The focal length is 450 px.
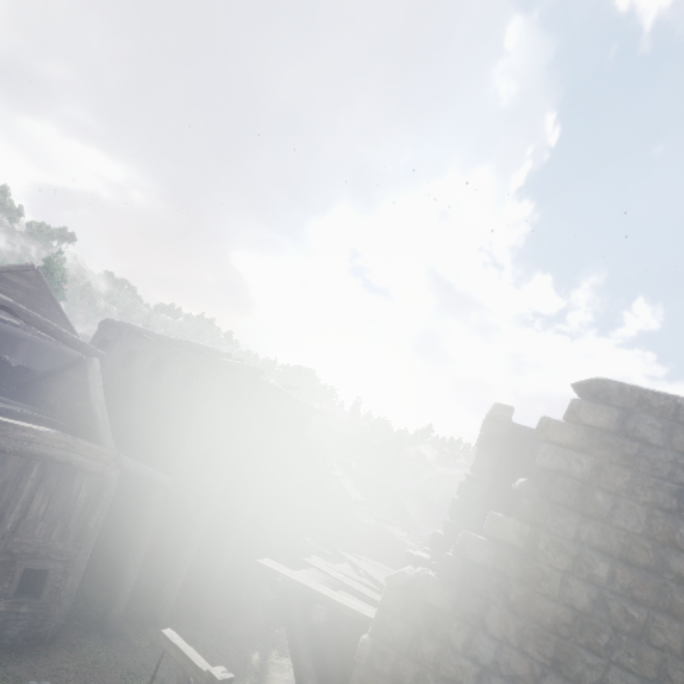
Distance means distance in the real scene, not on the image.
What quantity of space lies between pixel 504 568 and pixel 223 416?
1406 cm

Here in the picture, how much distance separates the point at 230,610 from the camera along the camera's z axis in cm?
2060

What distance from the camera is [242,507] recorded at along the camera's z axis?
19619 millimetres

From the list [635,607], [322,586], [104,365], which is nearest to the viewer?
[635,607]

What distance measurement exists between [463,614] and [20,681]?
480 inches

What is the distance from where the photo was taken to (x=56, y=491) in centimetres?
1282

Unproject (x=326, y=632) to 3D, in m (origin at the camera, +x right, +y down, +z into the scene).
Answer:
(-0.29, 5.63, 8.10)

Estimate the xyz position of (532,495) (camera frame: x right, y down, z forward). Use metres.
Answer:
(2.84, 2.33, 6.40)

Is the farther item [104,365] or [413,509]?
[413,509]

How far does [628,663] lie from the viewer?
5227 mm

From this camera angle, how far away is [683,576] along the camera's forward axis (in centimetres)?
536

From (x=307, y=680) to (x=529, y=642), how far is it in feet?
12.4

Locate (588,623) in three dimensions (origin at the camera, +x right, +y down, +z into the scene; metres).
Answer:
(3.30, 3.78, 5.55)

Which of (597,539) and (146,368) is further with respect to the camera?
(146,368)

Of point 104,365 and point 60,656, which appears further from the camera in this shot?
point 104,365

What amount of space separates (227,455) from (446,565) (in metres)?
13.7

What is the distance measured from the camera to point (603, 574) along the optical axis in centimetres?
570

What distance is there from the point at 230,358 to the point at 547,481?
14.1 meters

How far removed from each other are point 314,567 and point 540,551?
4945 mm

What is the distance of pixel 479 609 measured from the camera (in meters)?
6.10

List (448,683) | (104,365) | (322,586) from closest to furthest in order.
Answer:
1. (448,683)
2. (322,586)
3. (104,365)

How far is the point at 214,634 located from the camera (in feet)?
58.3

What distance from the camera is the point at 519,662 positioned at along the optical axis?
566 centimetres
